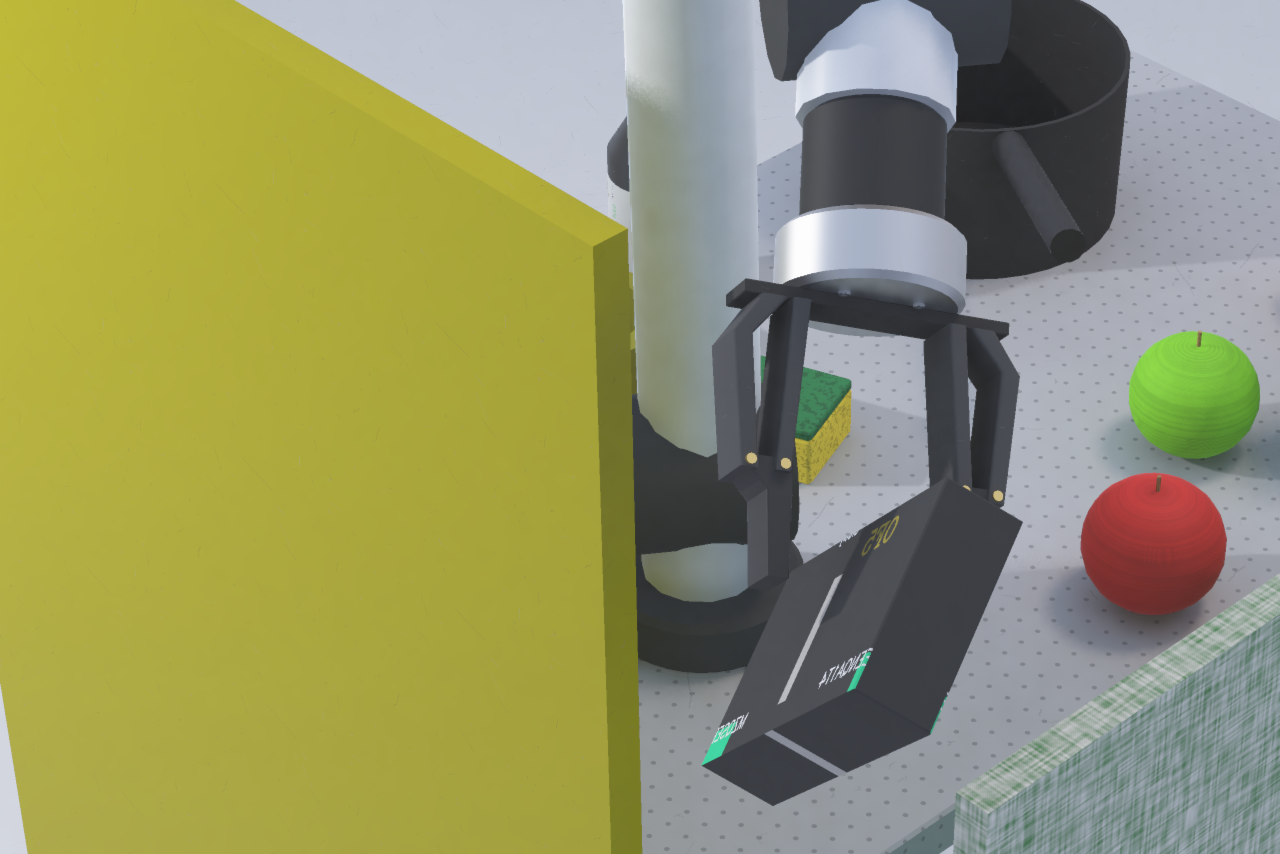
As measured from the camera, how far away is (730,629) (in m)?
2.01

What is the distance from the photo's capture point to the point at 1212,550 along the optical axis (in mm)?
2028

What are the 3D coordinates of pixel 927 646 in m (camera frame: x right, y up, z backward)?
(0.112, -0.085, -1.394)

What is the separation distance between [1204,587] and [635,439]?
34.0cm

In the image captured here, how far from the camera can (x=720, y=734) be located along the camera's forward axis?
1.53 meters

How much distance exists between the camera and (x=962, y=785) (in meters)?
1.95

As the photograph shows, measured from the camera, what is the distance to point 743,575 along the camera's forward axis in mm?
2028

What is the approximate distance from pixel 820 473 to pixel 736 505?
21.2 cm

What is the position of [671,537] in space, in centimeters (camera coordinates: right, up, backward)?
(1.7, -6.1, -198.7)

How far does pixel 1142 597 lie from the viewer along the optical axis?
2030 mm

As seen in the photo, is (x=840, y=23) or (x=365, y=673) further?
(x=365, y=673)

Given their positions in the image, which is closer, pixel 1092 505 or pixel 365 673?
pixel 365 673

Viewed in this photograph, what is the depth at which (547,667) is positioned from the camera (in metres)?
1.68

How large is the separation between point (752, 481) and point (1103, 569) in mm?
602

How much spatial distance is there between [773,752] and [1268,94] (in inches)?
101.03

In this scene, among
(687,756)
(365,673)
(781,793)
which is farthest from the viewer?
(687,756)

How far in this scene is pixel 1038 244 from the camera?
233.9 cm

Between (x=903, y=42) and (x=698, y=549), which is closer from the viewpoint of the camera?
(x=903, y=42)

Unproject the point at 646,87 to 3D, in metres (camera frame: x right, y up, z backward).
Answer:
(0.003, 0.177, -1.870)

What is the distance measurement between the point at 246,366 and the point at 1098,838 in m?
0.48

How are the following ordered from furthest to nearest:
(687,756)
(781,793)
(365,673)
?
(687,756), (365,673), (781,793)

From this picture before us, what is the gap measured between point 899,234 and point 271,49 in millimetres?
331

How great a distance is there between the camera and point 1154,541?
6.617 ft
